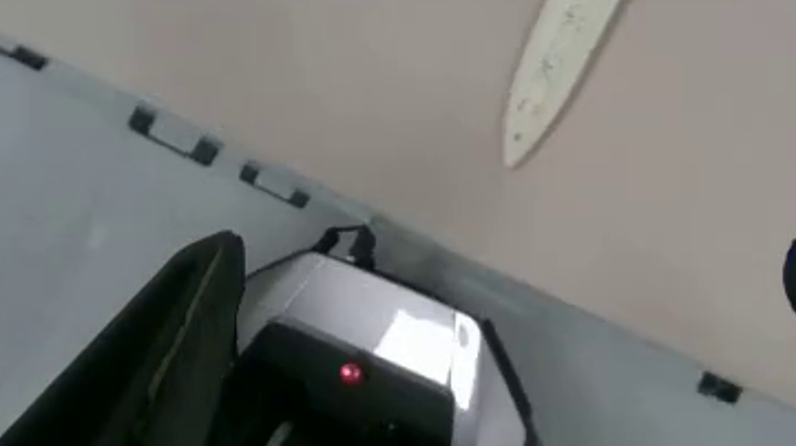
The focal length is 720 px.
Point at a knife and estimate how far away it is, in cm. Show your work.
Location: (573, 32)
Opposite edges: (545, 2), (607, 32)
Apparent size = sqrt((607 - 545)^2 + (32 - 2)^2) = 69 px
Real size ≈ 2.6 cm
Depth = focal length * real size / apparent size = 720 * 2.6 / 69 = 27.1 cm
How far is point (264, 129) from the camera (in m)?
0.31
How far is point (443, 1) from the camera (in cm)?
28.0
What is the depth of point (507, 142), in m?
0.28
